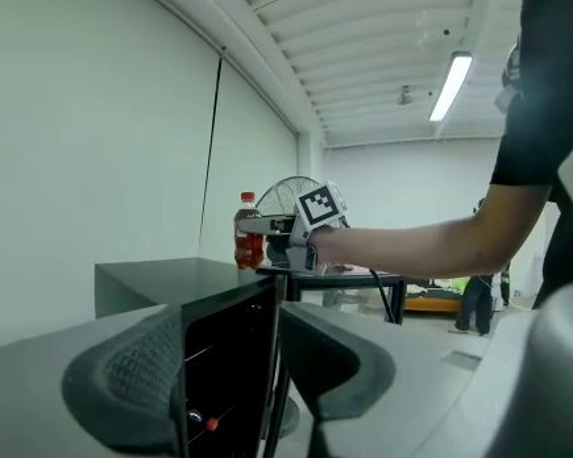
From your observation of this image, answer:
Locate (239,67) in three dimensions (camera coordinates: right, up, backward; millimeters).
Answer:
(-336, 1382, -1347)

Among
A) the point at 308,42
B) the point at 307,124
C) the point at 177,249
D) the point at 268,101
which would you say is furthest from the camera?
the point at 307,124

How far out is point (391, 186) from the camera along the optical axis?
11.175 feet

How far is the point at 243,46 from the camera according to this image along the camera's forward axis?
46.07 inches

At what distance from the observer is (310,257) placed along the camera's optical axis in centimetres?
36.5

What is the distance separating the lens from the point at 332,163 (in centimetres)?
370.2

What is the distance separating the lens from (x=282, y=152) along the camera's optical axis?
2300 millimetres

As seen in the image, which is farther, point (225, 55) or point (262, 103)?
point (262, 103)

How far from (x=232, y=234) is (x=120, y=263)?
3.504ft

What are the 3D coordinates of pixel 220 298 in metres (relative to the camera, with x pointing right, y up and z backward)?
(-0.108, -0.121, -0.320)

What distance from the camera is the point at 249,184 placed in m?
1.64

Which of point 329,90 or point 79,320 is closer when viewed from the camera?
point 79,320

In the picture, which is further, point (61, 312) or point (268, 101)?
point (268, 101)

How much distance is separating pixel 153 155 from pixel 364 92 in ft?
8.78

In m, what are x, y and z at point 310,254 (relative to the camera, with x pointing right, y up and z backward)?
(0.043, -0.046, -0.363)

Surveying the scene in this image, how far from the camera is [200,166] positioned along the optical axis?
43.58 inches

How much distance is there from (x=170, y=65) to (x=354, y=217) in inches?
133.89

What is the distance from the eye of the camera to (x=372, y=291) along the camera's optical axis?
586 mm

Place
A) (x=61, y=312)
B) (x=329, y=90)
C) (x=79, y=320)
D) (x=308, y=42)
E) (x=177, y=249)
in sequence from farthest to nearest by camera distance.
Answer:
(x=329, y=90), (x=308, y=42), (x=177, y=249), (x=79, y=320), (x=61, y=312)

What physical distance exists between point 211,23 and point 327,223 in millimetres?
1607

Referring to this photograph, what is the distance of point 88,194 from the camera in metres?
0.52

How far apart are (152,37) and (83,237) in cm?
112.0

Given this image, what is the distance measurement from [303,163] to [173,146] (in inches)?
83.83
